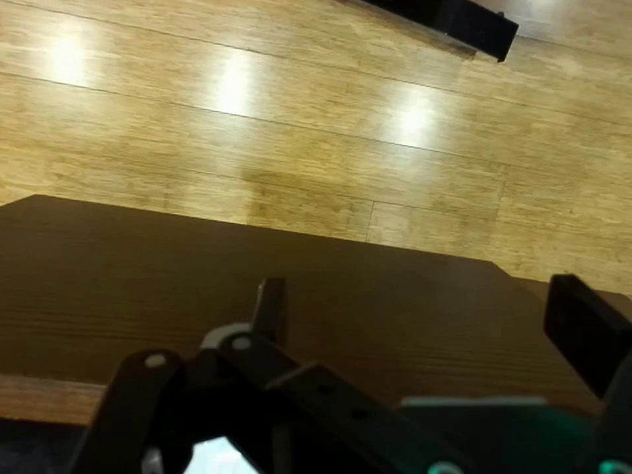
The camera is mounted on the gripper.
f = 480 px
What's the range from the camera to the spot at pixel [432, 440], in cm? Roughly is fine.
8 cm
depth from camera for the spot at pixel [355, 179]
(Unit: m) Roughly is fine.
1.17 m
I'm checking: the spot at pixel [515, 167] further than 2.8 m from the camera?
no
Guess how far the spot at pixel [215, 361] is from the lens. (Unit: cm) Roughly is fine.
12 cm
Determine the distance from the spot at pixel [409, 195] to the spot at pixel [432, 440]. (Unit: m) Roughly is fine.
1.14 m
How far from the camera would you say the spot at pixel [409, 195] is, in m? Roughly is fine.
1.19 m
